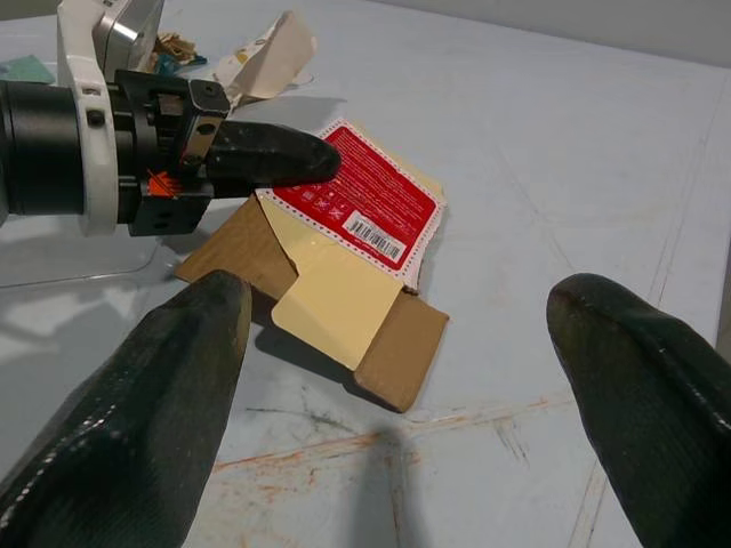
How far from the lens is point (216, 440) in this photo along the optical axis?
82mm

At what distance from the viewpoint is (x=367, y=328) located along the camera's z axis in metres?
0.195

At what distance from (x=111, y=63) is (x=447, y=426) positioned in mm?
200

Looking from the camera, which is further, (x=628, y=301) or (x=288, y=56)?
(x=288, y=56)

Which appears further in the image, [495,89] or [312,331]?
[495,89]

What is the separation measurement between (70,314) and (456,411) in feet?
0.567

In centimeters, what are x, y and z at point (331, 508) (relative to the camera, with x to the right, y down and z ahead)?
(-1.1, 8.0, 15.2)

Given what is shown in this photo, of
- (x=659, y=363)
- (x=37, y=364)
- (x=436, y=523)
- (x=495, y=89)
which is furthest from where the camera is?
(x=495, y=89)

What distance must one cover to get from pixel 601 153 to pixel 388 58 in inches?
9.99

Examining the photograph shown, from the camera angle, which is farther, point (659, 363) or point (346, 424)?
point (346, 424)

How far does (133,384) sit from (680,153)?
1.402 ft

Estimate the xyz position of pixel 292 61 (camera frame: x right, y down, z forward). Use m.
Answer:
(-0.060, -0.170, 0.381)

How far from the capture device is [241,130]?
19.6cm

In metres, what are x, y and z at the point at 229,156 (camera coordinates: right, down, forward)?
(-0.056, -0.045, 0.189)

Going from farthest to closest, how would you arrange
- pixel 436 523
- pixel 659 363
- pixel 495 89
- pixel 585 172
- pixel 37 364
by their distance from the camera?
pixel 495 89, pixel 585 172, pixel 37 364, pixel 436 523, pixel 659 363

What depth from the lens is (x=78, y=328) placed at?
0.200 meters

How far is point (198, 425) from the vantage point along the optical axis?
0.238ft

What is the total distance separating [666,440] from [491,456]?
0.113 meters

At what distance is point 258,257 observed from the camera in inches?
7.90

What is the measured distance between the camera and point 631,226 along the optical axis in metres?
0.286

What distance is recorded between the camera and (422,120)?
1.258 ft

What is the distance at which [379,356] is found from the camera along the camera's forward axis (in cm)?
19.0

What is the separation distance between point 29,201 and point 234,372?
12.0cm
